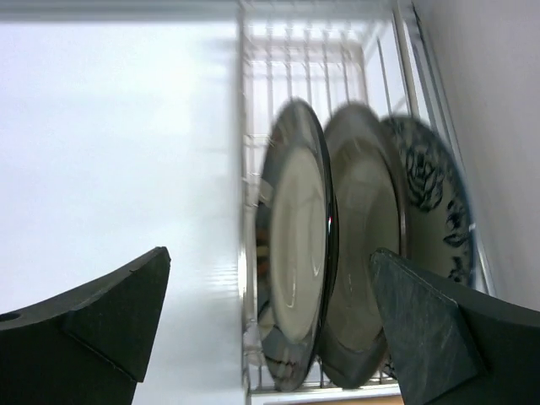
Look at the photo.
Which object has the greater depth, pixel (376,154) or pixel (256,346)?
=> pixel (256,346)
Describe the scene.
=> Several plates stand upright in a white wire rack beside a pale, smooth surface. One plate has a dark floral pattern near its rim. Two dark gripper fingers reach in from the bottom corners.
Which is closer to the camera if you compare pixel (126,273) and pixel (495,328)?
=> pixel (495,328)
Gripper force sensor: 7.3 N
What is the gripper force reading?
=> The gripper force sensor reads 7.3 N.
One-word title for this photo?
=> Plates
farther from camera: pixel (423,187) or the dish rack at (304,59)?
=> the dish rack at (304,59)
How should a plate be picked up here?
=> Grip the rim gently, lift straight up.
